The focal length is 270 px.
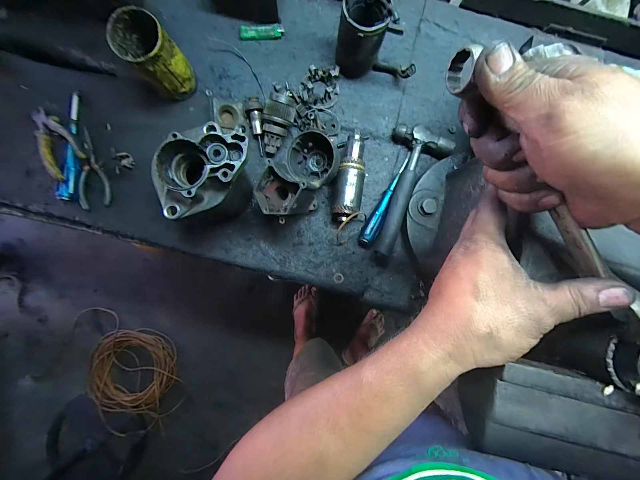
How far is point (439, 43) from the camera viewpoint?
0.517 m

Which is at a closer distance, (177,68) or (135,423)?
(177,68)

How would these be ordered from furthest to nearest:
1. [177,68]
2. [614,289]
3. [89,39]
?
[89,39] > [177,68] > [614,289]

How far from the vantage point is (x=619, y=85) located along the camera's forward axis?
13.6 centimetres

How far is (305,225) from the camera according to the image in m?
0.484

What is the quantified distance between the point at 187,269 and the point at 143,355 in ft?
1.352

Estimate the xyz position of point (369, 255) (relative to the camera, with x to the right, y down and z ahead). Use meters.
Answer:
(0.089, 0.028, 0.485)

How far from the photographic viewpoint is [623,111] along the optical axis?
0.441 ft

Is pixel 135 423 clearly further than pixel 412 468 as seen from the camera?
Yes

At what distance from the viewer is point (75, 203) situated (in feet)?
1.548

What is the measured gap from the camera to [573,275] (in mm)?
215

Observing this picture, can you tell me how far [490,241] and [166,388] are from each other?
1394mm

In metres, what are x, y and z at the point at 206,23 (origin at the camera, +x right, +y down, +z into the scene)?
(-0.204, -0.389, 0.484)

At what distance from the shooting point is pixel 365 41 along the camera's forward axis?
0.408m

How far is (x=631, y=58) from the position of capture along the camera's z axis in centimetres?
50.6

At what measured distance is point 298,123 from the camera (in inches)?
19.00

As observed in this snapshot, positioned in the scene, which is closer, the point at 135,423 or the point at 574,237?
the point at 574,237

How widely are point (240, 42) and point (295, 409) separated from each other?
58.0 centimetres

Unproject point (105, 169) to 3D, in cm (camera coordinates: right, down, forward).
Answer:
(-38.1, -12.5, 47.7)

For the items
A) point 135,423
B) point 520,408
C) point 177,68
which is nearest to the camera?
point 520,408

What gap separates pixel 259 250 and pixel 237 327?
1.002 meters

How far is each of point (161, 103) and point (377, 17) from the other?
394 millimetres

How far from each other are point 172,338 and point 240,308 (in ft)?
1.028
